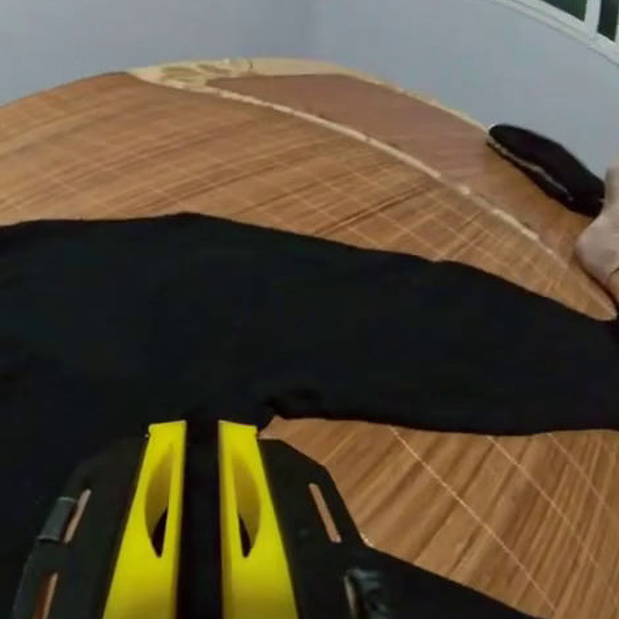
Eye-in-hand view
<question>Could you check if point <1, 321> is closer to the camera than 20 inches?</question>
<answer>yes</answer>
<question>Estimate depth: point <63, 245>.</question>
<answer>14.5 inches</answer>
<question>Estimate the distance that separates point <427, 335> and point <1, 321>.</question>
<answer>16.4 inches</answer>
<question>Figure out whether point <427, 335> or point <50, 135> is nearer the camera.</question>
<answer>point <427, 335></answer>
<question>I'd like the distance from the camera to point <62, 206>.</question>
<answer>17.9 inches</answer>
